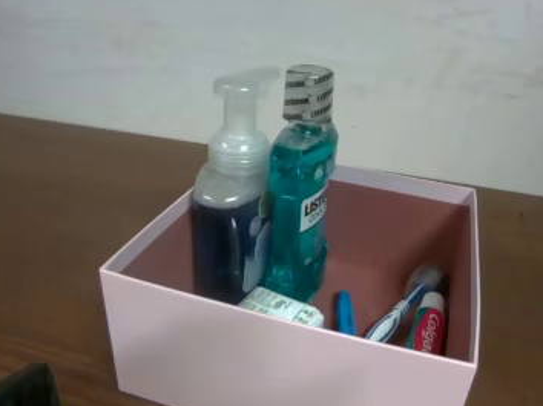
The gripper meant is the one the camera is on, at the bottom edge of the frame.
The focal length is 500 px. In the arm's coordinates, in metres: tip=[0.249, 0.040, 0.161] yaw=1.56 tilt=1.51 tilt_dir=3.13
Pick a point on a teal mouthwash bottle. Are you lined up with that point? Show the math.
Teal mouthwash bottle: pixel (304, 149)
Where the gripper would land if lowered straight down: below the image
Offset right in the image ≈ 0.006 m
Offset up in the image ≈ 0.228 m
Image right, in the arm's axes = (cos(yaw), sin(yaw)) = (cos(1.56), sin(1.56)) = (0.011, 1.000)
Image up, in the arm's axes = (-sin(yaw), cos(yaw)) = (-1.000, 0.011)
Move = offset right × image right + offset up × image up = 0.006 × (0.011, 1.000) + 0.228 × (-1.000, 0.011) = (-0.228, 0.009) m
Target = tip + move = (0.249, 0.040) + (-0.228, 0.009) = (0.021, 0.049) m
Length of the move = √((-0.228)² + 0.009²) = 0.228 m
Lined up (within 0.02 m)? 0.228 ≥ 0.02, so no
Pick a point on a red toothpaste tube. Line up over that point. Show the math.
Red toothpaste tube: pixel (427, 337)
Where the gripper would land if lowered straight down: below the image
Offset right in the image ≈ 0.098 m
Offset up in the image ≈ 0.193 m
Image right, in the arm's axes = (cos(yaw), sin(yaw)) = (cos(1.56), sin(1.56)) = (0.011, 1.000)
Image up, in the arm's axes = (-sin(yaw), cos(yaw)) = (-1.000, 0.011)
Move = offset right × image right + offset up × image up = 0.098 × (0.011, 1.000) + 0.193 × (-1.000, 0.011) = (-0.192, 0.100) m
Target = tip + move = (0.249, 0.040) + (-0.192, 0.100) = (0.057, 0.140) m
Length of the move = √((-0.192)² + 0.100²) = 0.216 m
Lined up before the move (within 0.02 m)? 0.216 ≥ 0.02, so no
